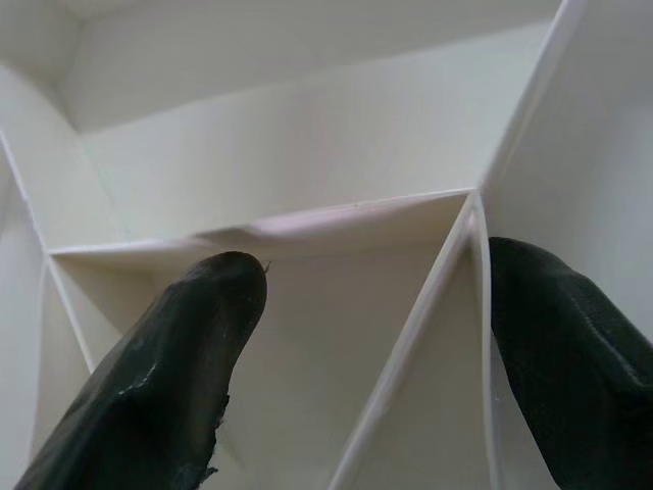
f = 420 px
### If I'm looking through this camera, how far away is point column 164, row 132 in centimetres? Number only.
16.2

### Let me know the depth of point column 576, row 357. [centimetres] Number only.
6.3

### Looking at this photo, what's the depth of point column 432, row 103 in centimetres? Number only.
11.5

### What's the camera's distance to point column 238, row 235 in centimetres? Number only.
12.2

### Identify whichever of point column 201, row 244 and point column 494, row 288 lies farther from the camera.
point column 201, row 244

